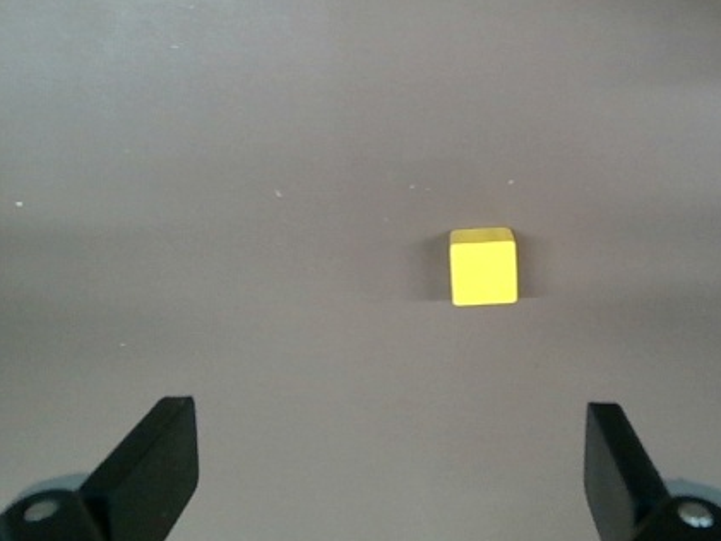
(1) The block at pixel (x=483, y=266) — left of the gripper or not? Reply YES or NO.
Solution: NO
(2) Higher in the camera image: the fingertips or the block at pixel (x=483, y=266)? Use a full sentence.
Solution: In the camera image, the block at pixel (x=483, y=266) appears higher than the fingertips.
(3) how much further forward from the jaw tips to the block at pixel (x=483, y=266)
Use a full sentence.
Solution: For the fingertips to be even with the block at pixel (x=483, y=266), the arm must advance 0.332 metres.
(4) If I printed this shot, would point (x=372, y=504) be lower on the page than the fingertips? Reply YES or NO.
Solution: YES.
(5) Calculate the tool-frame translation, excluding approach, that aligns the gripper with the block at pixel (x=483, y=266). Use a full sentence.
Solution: To line the gripper up with the block at pixel (x=483, y=266) in its own frame, it should move 0.046 metres to the right and 0.046 metres down.
